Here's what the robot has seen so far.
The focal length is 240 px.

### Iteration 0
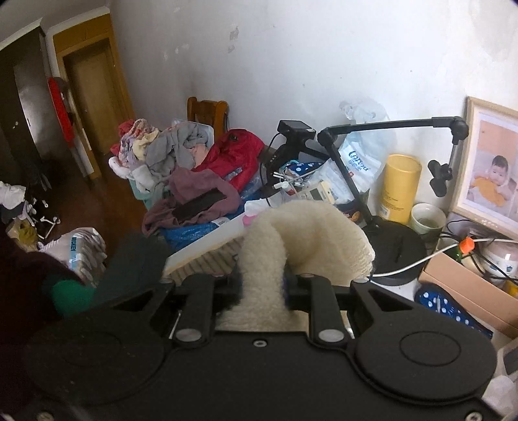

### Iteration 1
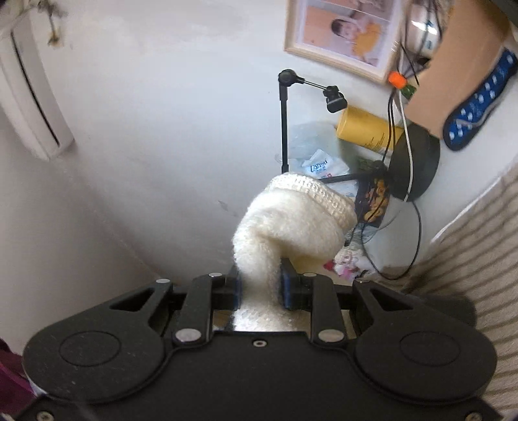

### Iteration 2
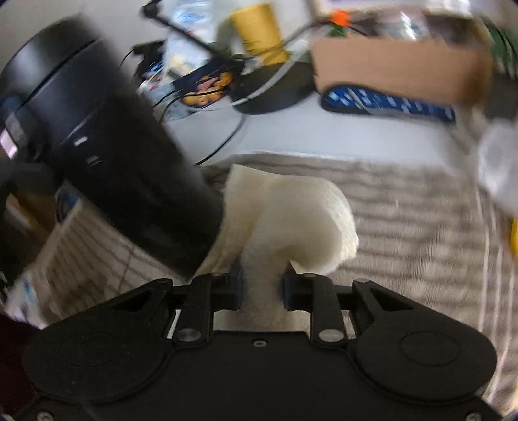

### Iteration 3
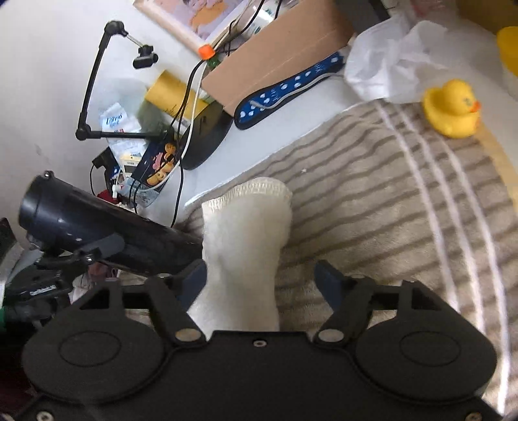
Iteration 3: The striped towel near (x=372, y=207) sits 0.16 m from the camera.
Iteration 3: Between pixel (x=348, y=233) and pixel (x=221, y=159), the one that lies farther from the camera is pixel (x=221, y=159).
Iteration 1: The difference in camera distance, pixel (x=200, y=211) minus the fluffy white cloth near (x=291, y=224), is 1.06 m.
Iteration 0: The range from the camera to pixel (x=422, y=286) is 0.36 m.
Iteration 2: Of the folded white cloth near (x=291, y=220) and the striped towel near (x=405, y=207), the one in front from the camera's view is the folded white cloth.
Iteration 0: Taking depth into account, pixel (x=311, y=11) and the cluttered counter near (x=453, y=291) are 0.70 m apart.
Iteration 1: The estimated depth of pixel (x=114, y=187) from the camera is 1.27 m.
